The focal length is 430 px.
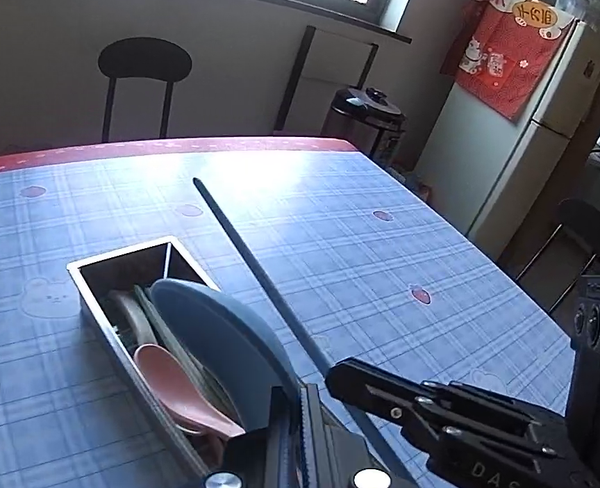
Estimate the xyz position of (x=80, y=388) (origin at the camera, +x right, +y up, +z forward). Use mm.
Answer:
(-150, -95, 253)

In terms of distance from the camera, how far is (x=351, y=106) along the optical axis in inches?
54.14

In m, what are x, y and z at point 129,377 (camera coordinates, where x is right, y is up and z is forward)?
(-0.105, -0.080, 0.239)

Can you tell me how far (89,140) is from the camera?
117.1 cm

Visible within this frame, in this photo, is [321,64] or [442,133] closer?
[321,64]

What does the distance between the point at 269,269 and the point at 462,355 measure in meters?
0.22

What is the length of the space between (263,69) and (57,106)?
0.71m

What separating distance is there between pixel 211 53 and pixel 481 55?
1180 mm

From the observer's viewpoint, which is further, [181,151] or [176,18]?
[176,18]

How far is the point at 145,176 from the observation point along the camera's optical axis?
494 millimetres

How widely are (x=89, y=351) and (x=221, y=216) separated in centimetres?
22.6

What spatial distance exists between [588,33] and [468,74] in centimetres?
61.0

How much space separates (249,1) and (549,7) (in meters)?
1.22

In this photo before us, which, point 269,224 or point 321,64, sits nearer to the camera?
point 269,224

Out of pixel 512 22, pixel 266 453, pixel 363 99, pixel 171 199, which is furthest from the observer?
pixel 512 22

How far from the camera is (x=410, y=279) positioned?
1.602 ft

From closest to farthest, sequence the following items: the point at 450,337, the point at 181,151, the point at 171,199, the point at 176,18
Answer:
the point at 450,337
the point at 171,199
the point at 181,151
the point at 176,18

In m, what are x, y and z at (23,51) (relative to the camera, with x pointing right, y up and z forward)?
(-0.725, 0.542, 0.892)

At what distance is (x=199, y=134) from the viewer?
1.45 metres

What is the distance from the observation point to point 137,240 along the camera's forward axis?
395 millimetres

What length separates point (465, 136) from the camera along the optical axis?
71.47 inches

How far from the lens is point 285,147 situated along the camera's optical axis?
68.5 cm

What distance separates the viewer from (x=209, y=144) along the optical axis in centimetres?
61.3
